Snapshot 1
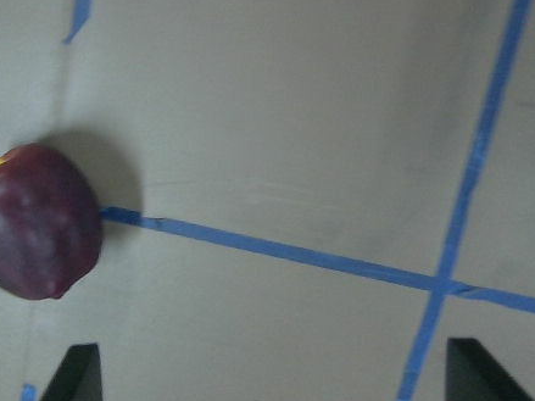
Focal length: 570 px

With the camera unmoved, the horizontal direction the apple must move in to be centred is right.
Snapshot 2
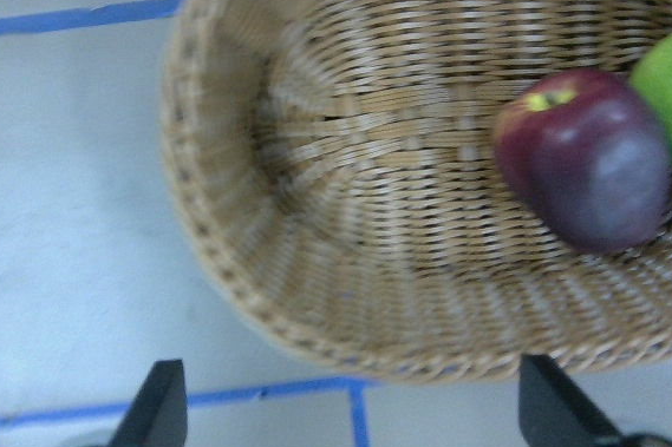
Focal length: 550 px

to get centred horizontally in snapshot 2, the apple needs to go left.
